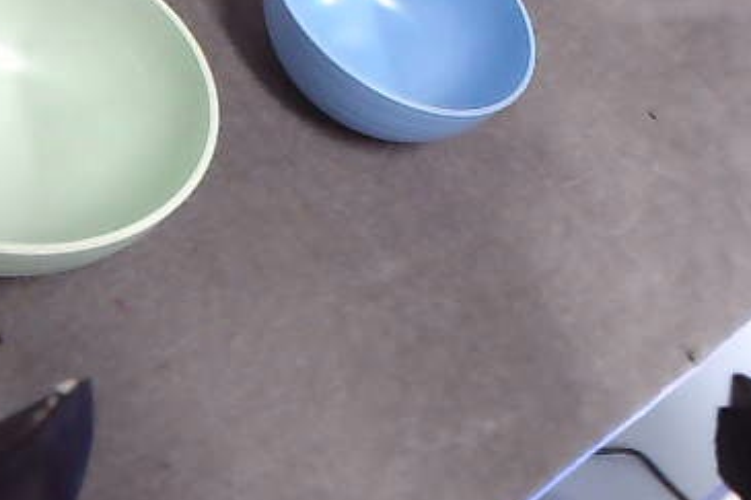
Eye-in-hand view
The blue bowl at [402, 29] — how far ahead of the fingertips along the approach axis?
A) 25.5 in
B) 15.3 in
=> B
